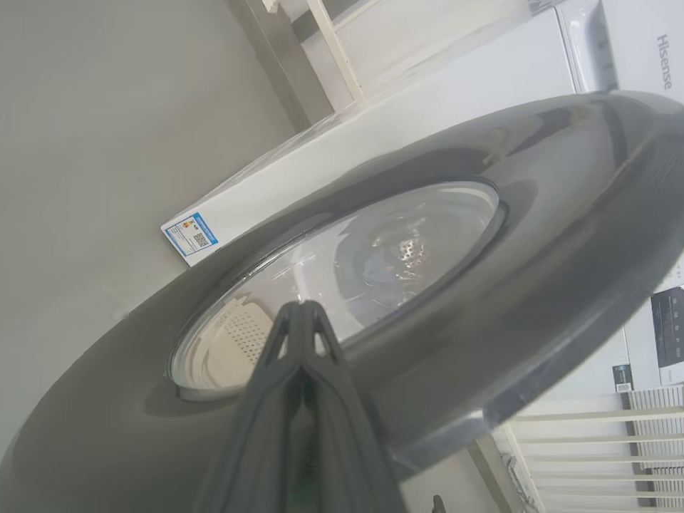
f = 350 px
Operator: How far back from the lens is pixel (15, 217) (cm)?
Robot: about 46.3cm
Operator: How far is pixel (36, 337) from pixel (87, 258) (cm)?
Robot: about 14.1cm
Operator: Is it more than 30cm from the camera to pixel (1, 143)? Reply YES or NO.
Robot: YES
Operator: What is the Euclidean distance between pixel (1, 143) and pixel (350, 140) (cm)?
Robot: about 52.8cm
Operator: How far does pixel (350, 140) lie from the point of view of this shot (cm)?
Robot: about 47.9cm
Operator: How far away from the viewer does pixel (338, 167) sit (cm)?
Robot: about 49.9cm
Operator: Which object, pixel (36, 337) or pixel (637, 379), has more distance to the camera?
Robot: pixel (637, 379)
